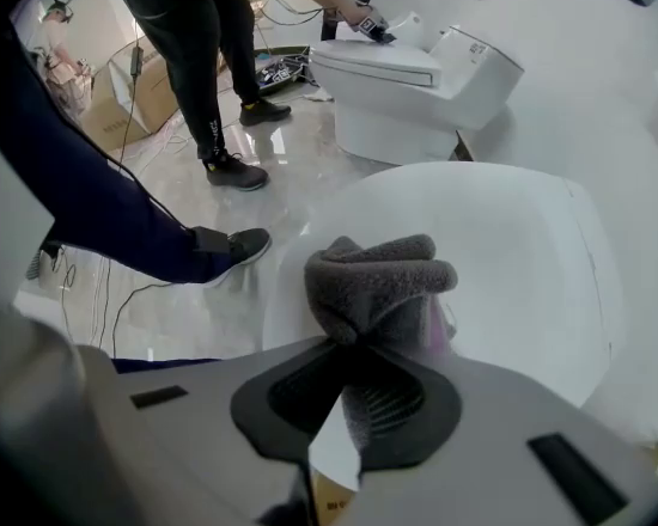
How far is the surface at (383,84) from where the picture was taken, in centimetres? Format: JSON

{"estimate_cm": 40.1}

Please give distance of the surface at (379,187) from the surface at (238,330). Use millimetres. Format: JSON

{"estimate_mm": 612}

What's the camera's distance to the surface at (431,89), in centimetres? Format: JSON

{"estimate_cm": 38.6}

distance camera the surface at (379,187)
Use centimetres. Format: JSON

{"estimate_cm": 15.9}

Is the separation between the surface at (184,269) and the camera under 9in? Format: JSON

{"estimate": false}

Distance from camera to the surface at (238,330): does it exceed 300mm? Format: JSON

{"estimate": true}

